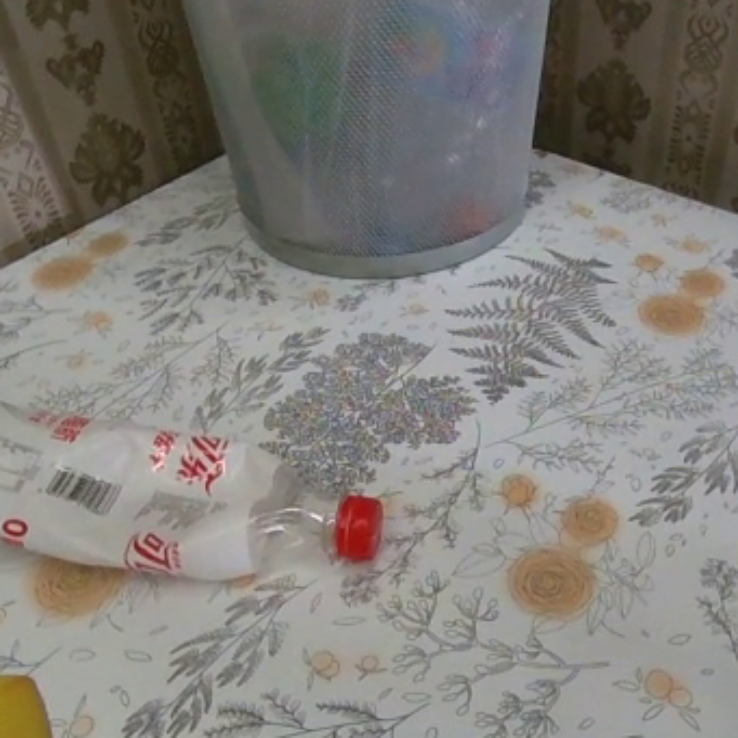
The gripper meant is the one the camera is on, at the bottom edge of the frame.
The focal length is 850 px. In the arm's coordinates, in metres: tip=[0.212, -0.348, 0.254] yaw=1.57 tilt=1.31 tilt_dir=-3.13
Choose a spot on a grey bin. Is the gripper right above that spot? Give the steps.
Grey bin: at (371, 96)
Going straight down, the gripper lands: below the picture
Gap right in the picture ≈ -0.049 m
Gap up in the picture ≈ 0.420 m
Picture right, in the arm's axes = (cos(yaw), sin(yaw)) = (cos(1.57), sin(1.57)) = (0.001, 1.000)
Picture up, in the arm's axes = (-sin(yaw), cos(yaw)) = (-1.000, 0.001)
Move = gap right × picture right + gap up × picture up = -0.049 × (0.001, 1.000) + 0.420 × (-1.000, 0.001) = (-0.420, -0.049) m
Goal = tip + move = (0.212, -0.348) + (-0.420, -0.049) = (-0.208, -0.397) m
Distance to move = √((-0.420)² + (-0.049)²) = 0.423 m
Lined up (within 0.02 m)? 0.423 ≥ 0.02, so no
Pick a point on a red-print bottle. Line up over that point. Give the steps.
Red-print bottle: at (204, 507)
Going straight down, the gripper lands: below the picture
Gap right in the picture ≈ -0.126 m
Gap up in the picture ≈ 0.222 m
Picture right, in the arm's axes = (cos(yaw), sin(yaw)) = (cos(1.57), sin(1.57)) = (0.001, 1.000)
Picture up, in the arm's axes = (-sin(yaw), cos(yaw)) = (-1.000, 0.001)
Move = gap right × picture right + gap up × picture up = -0.126 × (0.001, 1.000) + 0.222 × (-1.000, 0.001) = (-0.222, -0.126) m
Goal = tip + move = (0.212, -0.348) + (-0.222, -0.126) = (-0.010, -0.474) m
Distance to move = √((-0.222)² + (-0.126)²) = 0.255 m
Lined up before moving (within 0.02 m)? 0.255 ≥ 0.02, so no
